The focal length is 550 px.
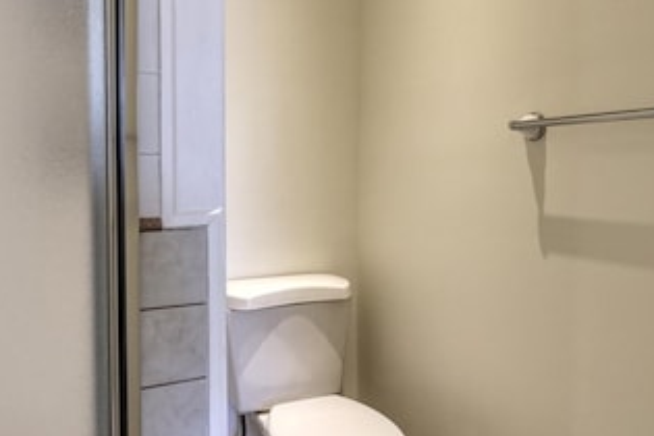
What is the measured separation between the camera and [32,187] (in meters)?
0.73

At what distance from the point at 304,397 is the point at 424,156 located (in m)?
0.84

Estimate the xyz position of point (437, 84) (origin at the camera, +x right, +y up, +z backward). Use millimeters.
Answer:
(322, 397, -1621)

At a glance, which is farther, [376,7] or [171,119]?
[376,7]

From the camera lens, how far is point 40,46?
72 centimetres

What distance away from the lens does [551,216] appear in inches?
51.0

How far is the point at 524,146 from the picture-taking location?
136 centimetres

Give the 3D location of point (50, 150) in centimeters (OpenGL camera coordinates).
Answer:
(-38, 9, -74)

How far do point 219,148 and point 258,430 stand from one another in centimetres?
117

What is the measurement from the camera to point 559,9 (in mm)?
1264

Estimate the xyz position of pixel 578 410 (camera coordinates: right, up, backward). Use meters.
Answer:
(0.56, -0.43, -1.26)

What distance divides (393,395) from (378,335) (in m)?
0.20

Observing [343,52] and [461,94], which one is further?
[343,52]

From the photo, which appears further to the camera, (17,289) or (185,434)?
(185,434)

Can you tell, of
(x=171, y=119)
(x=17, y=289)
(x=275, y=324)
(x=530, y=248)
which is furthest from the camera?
(x=275, y=324)

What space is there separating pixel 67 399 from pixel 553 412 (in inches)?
41.8

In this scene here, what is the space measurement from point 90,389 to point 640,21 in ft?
3.99

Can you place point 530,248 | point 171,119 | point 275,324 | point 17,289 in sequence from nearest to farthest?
1. point 17,289
2. point 171,119
3. point 530,248
4. point 275,324

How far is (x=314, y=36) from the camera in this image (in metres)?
1.86

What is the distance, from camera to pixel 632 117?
107 cm

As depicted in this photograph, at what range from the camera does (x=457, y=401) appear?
1.60m

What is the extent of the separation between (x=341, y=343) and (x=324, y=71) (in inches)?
36.4

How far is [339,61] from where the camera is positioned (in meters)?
1.92
